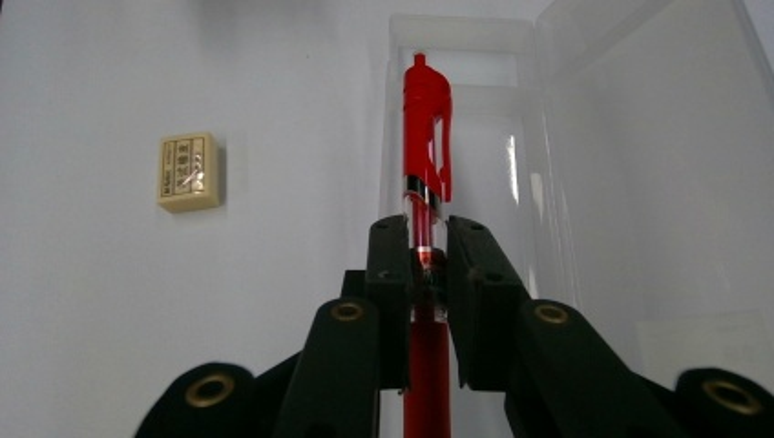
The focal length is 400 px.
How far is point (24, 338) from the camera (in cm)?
15.8
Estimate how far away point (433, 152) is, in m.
0.107
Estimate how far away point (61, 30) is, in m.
0.215
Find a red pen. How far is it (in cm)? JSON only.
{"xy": [426, 84], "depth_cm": 11.8}
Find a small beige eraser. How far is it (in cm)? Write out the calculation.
Location: (187, 192)
Edge pixels: (184, 135), (189, 210)
Apparent span = √((189 - 184)² + (210 - 135)²) = 75 px
Actual span ≈ 3.4 cm
Distance = focal length · actual span / apparent span = 400 · 3.4 / 75 = 18.1 cm
